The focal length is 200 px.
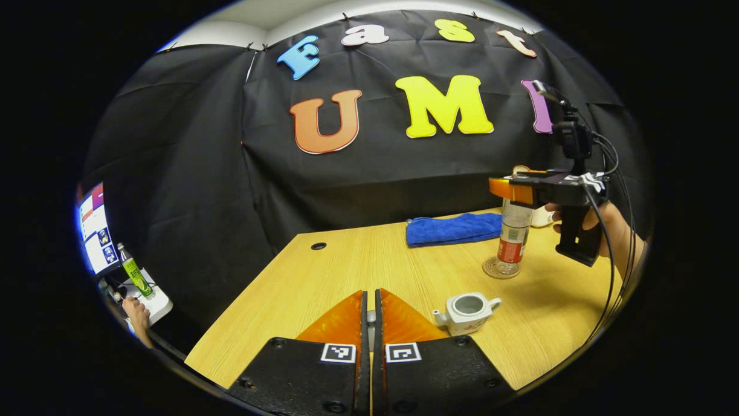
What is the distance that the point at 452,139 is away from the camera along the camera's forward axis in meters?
0.62

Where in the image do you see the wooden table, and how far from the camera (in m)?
(351,269), 0.438 m

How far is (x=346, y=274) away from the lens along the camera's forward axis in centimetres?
42.1

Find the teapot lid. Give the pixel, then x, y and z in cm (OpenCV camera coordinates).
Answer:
(368, 318), at (-0.1, 7.8, 10.0)

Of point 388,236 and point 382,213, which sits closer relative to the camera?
point 388,236

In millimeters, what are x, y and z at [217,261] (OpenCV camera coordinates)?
(-582, 226, 530)

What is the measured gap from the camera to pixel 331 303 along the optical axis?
314 millimetres

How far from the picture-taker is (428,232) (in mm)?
533

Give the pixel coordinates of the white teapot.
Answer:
(466, 312)

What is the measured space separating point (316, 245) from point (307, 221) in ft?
0.69

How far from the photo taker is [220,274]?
528 millimetres

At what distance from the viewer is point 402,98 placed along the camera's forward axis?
2.017ft

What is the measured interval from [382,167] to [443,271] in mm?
456

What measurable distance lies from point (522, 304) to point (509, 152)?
64.2 centimetres

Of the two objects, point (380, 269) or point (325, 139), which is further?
point (325, 139)

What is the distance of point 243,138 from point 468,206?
40.70 inches

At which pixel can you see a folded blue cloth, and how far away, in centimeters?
(451, 228), 52.9 centimeters

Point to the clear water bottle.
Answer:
(512,236)

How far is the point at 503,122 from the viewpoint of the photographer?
548 millimetres

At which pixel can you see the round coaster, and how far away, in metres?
[501,268], 0.310 metres

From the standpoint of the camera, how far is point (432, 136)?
0.63 metres

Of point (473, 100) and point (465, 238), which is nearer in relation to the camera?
point (465, 238)

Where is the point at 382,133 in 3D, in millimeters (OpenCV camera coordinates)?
(45, -311, 659)
